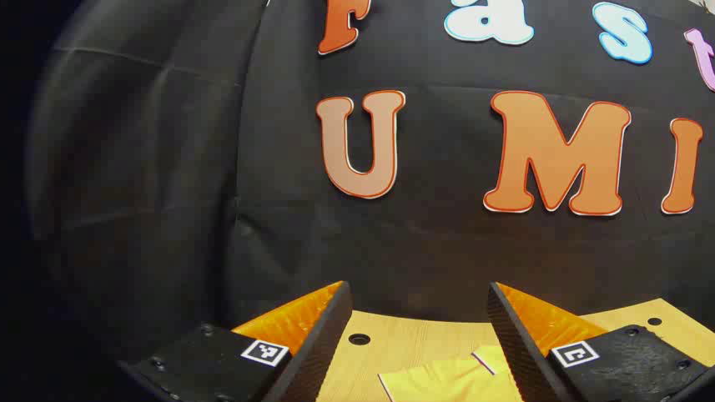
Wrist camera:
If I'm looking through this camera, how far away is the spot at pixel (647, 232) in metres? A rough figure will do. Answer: 0.35
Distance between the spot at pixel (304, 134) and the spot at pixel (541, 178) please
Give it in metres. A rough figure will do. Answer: 0.67
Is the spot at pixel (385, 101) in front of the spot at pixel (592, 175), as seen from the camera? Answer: nope
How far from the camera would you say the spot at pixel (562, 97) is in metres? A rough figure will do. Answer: 0.42
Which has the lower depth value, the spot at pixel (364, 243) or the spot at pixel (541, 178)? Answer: spot at pixel (541, 178)
